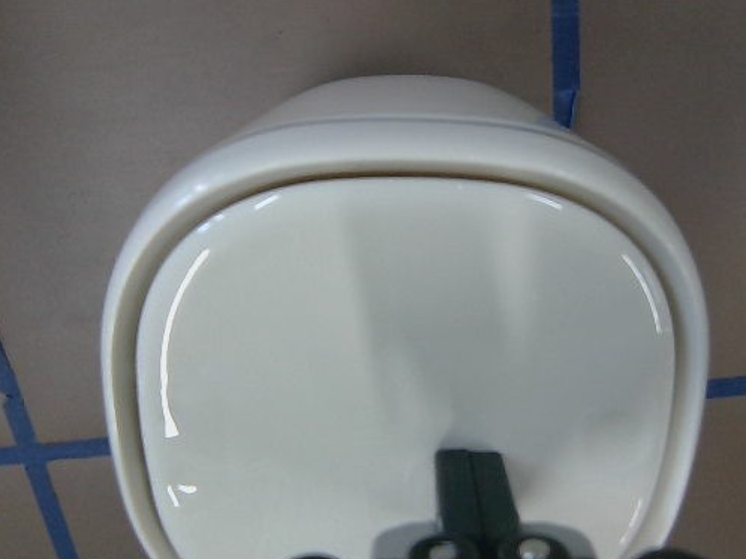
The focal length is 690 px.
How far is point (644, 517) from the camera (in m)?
0.159
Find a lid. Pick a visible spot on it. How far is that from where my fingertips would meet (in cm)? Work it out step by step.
Where the fingertips would meet: at (469, 498), depth ~ 16.0 cm
Lid: at (342, 328), depth ~ 14.0 cm
Ahead = object depth - fingertip depth = 14.0 - 16.0 = -2.0 cm
Right of the fingertips ~ -2.7 cm
Down from the fingertips ~ -4.2 cm
Distance = sqrt(ahead**2 + right**2 + down**2) = sqrt((-2.0)**2 + (-2.7)**2 + (-4.2)**2) = 5.4 cm
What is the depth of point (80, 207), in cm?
26.9
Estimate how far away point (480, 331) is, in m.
0.141
